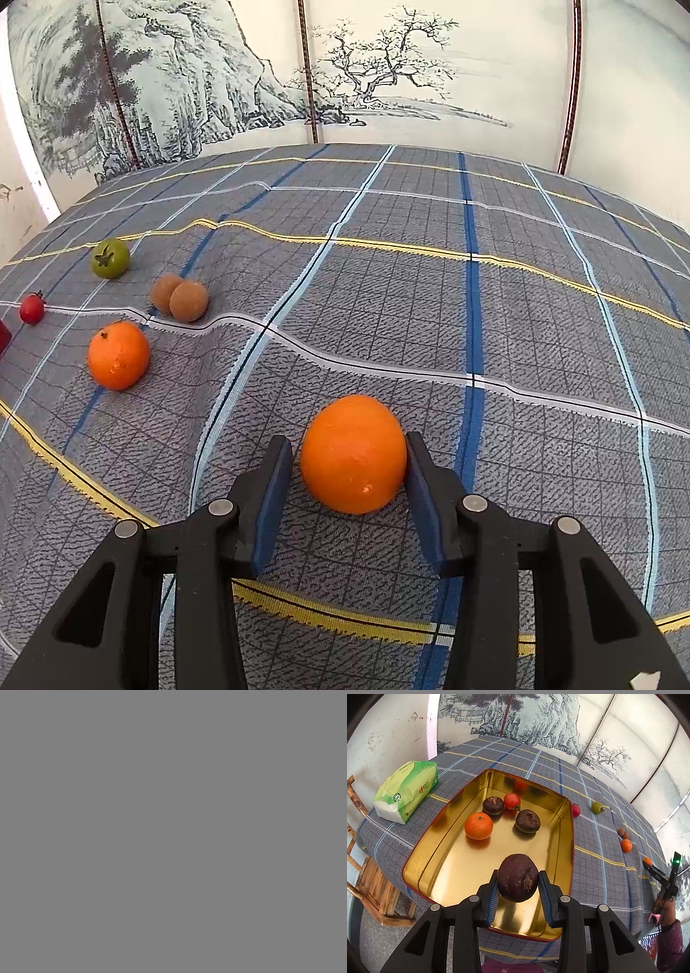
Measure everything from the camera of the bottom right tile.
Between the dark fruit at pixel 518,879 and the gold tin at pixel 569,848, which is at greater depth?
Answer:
The gold tin
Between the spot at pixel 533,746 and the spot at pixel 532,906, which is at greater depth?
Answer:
The spot at pixel 533,746
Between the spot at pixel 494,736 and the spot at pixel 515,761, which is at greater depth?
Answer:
The spot at pixel 494,736
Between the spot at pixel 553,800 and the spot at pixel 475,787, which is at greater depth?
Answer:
The spot at pixel 553,800
